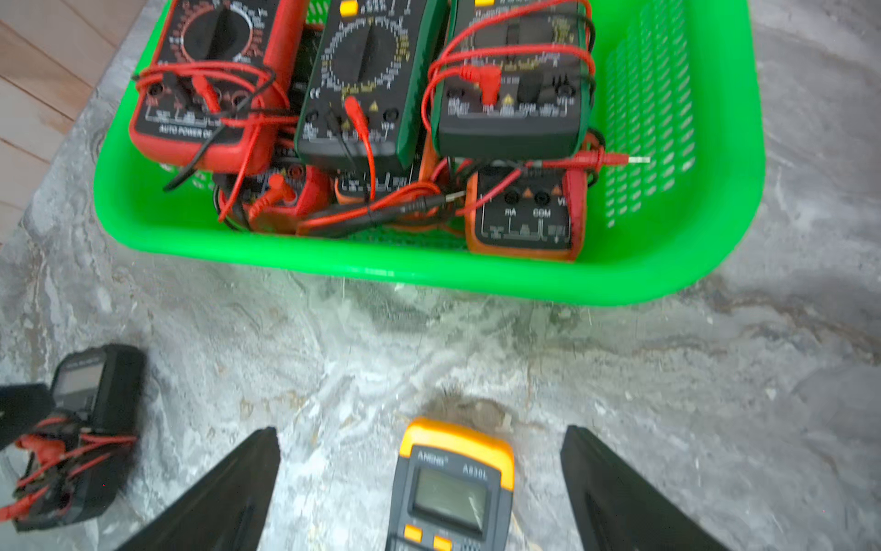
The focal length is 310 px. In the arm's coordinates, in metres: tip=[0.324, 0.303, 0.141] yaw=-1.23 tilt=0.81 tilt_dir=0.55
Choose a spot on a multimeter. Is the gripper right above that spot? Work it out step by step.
Multimeter: at (454, 471)
Going straight down, the gripper lands at: (464, 411)
Gap right in the picture ≈ -0.004 m
Gap up in the picture ≈ -0.027 m
Picture right, in the arm's axes = (cos(yaw), sin(yaw)) = (cos(-1.23), sin(-1.23)) = (0.334, -0.942)
Picture up, in the arm's axes = (-sin(yaw), cos(yaw)) = (0.942, 0.334)
Move = gap right × picture right + gap up × picture up = -0.004 × (0.334, -0.942) + (-0.027) × (0.942, 0.334) = (-0.027, -0.005) m
Goal = tip + move = (0.324, 0.303) + (-0.027, -0.005) = (0.297, 0.298) m
Distance to move = √((-0.027)² + (-0.005)²) = 0.027 m
Lined up (within 0.02 m)? 0.027 ≥ 0.02, so no
